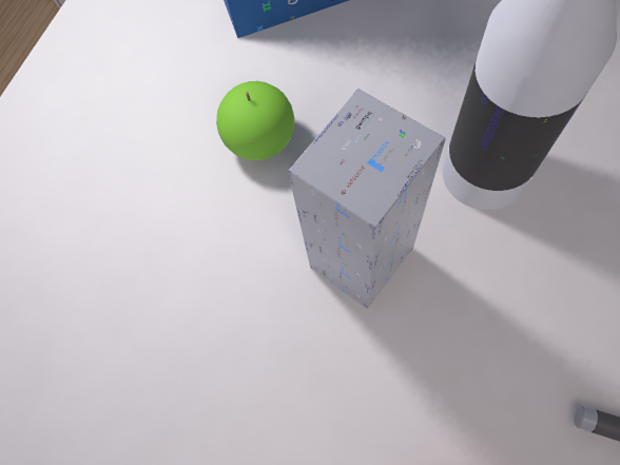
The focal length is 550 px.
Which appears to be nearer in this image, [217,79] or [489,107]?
[489,107]

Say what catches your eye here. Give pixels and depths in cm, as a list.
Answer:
- box (364,194): 31.4 cm

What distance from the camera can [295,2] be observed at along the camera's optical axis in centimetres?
58.5

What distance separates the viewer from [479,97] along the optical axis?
387mm

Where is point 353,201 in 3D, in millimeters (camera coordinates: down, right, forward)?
(-17, 25, 313)

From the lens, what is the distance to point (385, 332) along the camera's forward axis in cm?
47.2

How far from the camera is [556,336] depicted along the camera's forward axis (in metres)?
0.46

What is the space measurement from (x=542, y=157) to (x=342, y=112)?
0.19m

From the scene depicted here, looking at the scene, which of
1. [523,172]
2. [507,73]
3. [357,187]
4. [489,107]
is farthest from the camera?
[523,172]

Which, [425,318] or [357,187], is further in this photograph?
[425,318]

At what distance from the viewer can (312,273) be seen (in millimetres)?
496

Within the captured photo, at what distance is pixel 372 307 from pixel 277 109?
0.642 ft

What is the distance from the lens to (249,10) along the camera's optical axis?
1.876 ft

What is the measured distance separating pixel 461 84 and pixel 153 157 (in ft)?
1.05

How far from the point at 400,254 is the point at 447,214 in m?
0.09

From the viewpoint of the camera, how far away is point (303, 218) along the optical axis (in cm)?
38.4

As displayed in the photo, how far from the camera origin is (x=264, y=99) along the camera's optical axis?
49.0 cm

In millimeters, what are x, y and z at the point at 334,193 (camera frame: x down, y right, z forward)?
(-22, 14, 316)
